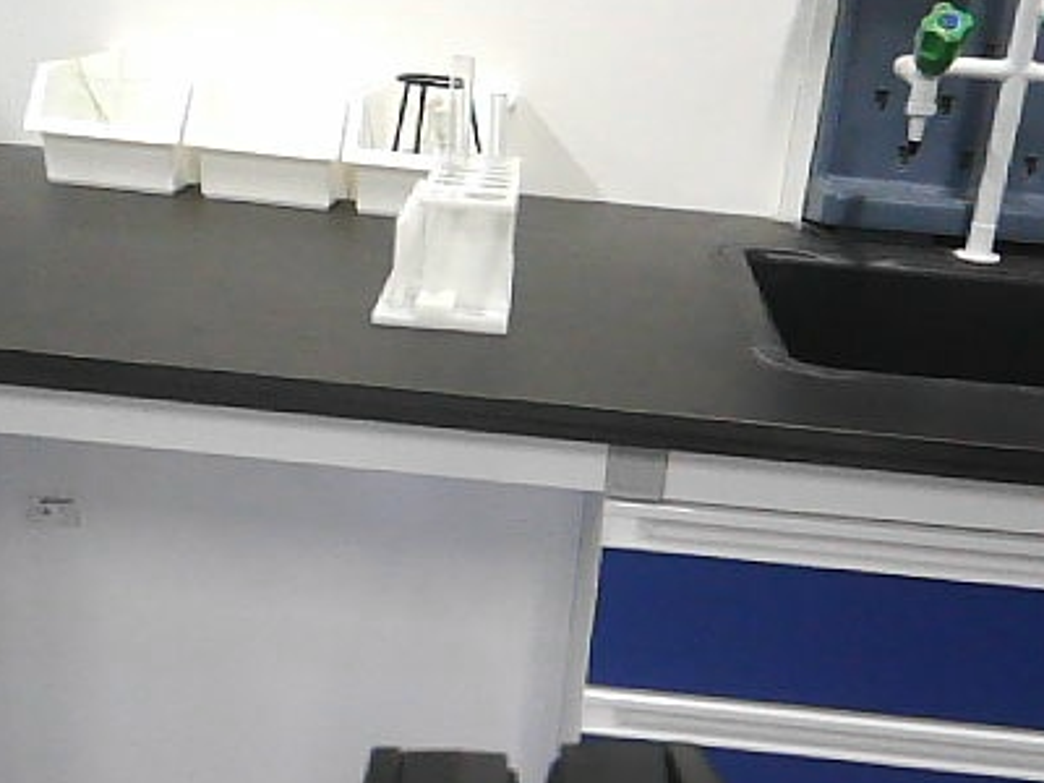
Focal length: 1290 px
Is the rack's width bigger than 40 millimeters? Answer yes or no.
Yes.
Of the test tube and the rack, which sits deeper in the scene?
The test tube.
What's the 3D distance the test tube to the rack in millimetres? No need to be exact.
Roughly 472 millimeters.
